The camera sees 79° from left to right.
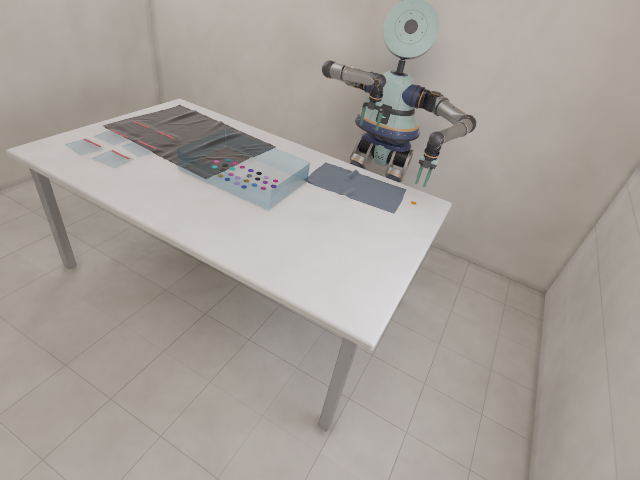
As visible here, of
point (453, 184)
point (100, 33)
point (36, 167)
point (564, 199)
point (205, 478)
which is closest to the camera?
point (205, 478)

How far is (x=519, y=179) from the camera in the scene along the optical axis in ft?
7.984

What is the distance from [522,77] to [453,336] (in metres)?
1.524

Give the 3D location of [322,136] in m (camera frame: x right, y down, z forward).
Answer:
(0.019, -0.795, 2.969)

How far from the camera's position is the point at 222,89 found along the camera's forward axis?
10.533 feet

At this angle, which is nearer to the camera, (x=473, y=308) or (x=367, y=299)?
(x=367, y=299)

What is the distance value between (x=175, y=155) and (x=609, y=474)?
2.156 metres

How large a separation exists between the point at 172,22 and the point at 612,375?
11.888 ft

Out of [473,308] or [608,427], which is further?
[473,308]

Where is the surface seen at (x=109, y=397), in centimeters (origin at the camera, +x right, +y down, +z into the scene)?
(-93.4, 69.9, 171.5)

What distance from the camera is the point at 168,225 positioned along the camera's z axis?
1.544 meters

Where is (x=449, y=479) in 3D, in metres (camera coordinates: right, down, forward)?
(0.554, 1.025, 1.655)

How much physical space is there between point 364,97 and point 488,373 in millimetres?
1897

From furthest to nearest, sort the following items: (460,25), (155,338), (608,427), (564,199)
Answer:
1. (564,199)
2. (460,25)
3. (155,338)
4. (608,427)

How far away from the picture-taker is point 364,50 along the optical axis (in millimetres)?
2505

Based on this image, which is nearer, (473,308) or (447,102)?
(447,102)

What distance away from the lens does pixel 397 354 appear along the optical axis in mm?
2126

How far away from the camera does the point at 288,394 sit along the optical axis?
1.850 metres

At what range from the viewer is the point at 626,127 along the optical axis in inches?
80.65

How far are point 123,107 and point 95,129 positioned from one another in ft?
4.703

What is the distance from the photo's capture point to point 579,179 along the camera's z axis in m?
2.273

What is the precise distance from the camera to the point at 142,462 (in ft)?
5.036

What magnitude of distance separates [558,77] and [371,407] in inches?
78.31
